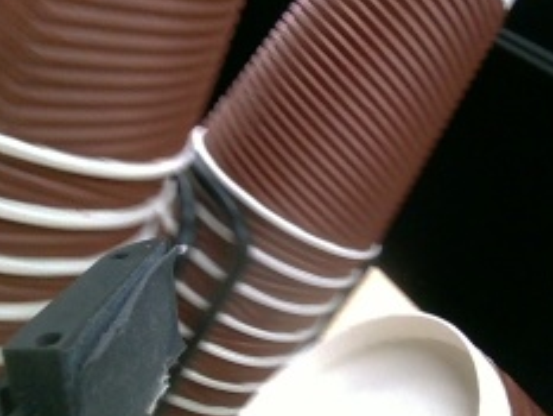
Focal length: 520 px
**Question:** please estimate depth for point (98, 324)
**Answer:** ~71 millimeters

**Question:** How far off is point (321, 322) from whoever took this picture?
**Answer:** ~214 millimeters

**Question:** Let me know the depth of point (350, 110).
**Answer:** ~174 millimeters

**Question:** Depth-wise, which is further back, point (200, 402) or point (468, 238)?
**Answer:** point (468, 238)

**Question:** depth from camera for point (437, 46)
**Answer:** ~176 millimeters

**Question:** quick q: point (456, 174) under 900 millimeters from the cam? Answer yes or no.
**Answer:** no

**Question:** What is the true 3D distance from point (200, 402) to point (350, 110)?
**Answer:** ~129 millimeters

